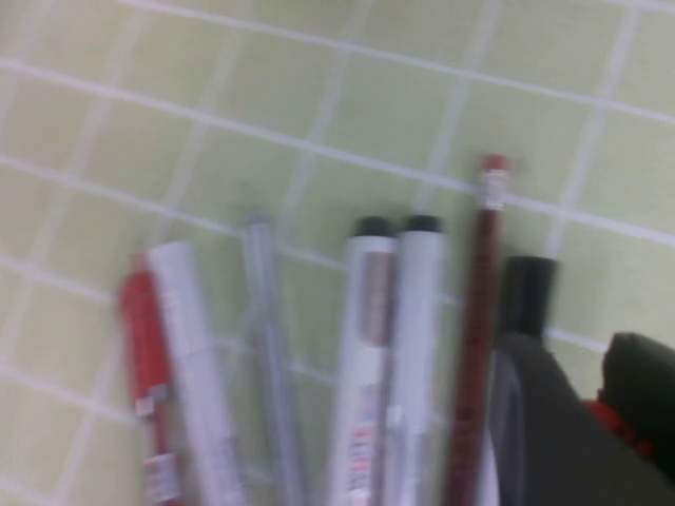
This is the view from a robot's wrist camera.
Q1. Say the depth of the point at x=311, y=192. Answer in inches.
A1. Roughly 9.9 in.

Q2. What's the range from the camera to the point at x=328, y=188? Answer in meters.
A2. Roughly 0.250 m.

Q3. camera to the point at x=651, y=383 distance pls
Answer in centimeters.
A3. Roughly 9.6 cm.

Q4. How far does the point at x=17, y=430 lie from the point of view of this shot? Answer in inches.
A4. Roughly 10.5 in.

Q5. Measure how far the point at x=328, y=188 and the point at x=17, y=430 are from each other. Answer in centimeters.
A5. Roughly 16.4 cm.

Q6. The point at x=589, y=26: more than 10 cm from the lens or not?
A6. Yes.

